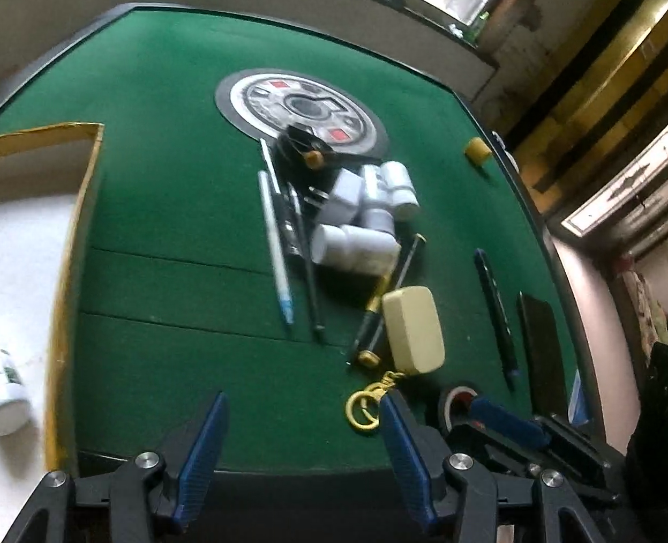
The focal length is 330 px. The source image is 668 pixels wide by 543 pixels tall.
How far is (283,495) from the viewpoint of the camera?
151 mm

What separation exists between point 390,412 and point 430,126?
1.766ft

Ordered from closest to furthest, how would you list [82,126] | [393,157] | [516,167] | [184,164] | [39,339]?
[39,339]
[82,126]
[184,164]
[393,157]
[516,167]

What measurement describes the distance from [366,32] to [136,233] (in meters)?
1.397

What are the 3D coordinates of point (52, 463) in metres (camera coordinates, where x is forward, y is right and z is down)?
(0.077, -0.110, 0.073)

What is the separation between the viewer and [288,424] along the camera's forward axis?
0.185 meters

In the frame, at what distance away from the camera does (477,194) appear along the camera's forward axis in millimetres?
452

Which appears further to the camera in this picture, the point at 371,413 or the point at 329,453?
the point at 371,413

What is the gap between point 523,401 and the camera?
11.03 inches

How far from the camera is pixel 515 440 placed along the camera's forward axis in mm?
161

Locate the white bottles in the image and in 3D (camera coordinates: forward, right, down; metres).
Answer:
[364, 219], at (0.277, 0.026, -0.044)

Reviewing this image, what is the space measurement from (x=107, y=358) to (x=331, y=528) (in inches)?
6.68

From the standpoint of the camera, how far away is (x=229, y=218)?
0.815 feet

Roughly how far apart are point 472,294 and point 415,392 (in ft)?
0.461

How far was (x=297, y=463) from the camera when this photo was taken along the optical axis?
0.568 ft

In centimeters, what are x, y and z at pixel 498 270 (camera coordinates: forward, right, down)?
(37.1, 20.3, -0.5)

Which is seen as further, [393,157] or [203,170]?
[393,157]

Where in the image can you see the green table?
(180, 197)

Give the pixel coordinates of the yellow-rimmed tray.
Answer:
(64,261)

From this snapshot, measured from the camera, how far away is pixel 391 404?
10.5 centimetres
